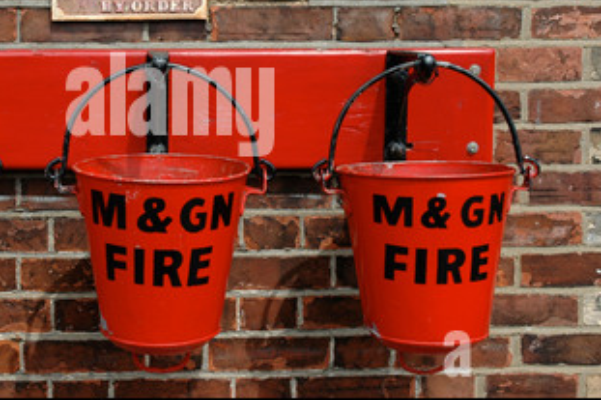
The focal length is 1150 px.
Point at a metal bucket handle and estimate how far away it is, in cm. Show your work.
Position in the image: (424, 76)
Edge pixels: (335, 124), (509, 113)
Size in pixels = sqrt((509 - 335)**2 + (124 - 113)**2) = 174 px
Real size ~ 29.2 cm
Distance from the camera = focal length * real size / size in pixels = 1150 * 29.2 / 174 = 193.0 cm
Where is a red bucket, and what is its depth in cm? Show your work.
Position in the image: (159, 238)
Edge pixels: (163, 370), (171, 64)
Size in pixels = sqrt((171 - 163)**2 + (370 - 64)**2) = 306 px
Real size ~ 48.3 cm
Distance from the camera = focal length * real size / size in pixels = 1150 * 48.3 / 306 = 181.5 cm
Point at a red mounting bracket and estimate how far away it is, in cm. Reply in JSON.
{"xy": [157, 95], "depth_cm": 202.9}
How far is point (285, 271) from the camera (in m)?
2.165
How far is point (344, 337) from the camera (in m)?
2.178
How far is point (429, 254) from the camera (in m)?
1.808
